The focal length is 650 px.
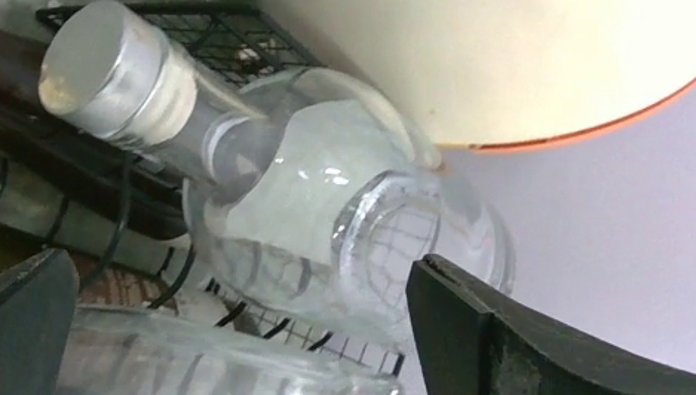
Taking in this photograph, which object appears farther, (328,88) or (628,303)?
(628,303)

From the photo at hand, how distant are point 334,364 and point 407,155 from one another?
9.9cm

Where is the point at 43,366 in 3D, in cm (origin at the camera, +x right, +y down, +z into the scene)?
(-6.0, 3.3, 12.1)

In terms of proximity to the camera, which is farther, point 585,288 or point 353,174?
point 585,288

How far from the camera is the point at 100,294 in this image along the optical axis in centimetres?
27.1

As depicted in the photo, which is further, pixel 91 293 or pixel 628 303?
pixel 628 303

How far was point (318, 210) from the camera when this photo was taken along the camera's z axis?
0.214m

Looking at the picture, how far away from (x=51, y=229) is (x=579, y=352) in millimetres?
288

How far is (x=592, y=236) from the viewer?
0.540 metres

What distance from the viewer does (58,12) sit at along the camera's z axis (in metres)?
0.286

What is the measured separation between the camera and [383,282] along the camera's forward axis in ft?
0.764

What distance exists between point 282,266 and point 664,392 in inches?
6.25

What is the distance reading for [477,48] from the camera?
0.270m

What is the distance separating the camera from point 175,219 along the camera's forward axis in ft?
1.015

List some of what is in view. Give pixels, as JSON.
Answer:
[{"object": "rack wires", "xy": [218, 23]}, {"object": "silver-capped clear bottle", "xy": [218, 143]}]

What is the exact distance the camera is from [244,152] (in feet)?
0.646

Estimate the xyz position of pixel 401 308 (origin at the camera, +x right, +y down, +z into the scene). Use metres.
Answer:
(0.018, 0.040, 0.240)
